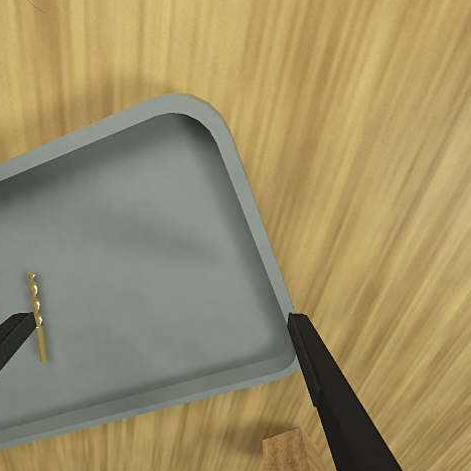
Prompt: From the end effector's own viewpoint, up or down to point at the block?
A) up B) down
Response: B

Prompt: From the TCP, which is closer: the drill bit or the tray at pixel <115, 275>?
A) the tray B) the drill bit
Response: A

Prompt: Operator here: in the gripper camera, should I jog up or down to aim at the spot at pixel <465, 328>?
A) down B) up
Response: A

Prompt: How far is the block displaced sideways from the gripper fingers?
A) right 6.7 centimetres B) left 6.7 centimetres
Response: A

